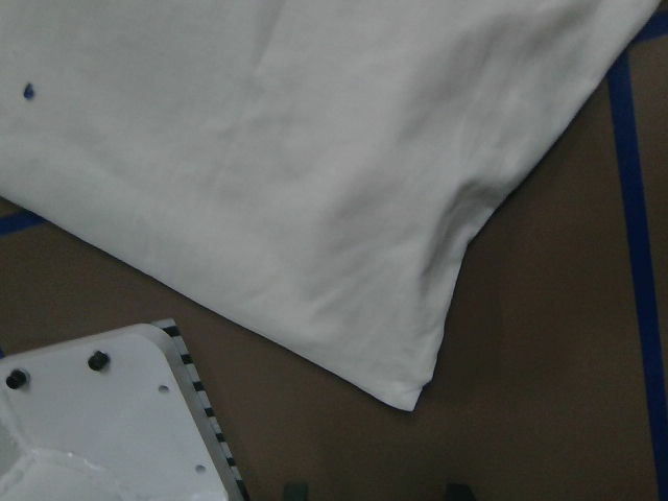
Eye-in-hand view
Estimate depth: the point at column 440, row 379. About 27.2 centimeters
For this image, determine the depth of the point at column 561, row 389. About 26.6 centimeters
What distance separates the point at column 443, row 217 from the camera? About 22.7 centimeters
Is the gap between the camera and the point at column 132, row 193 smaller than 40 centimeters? Yes
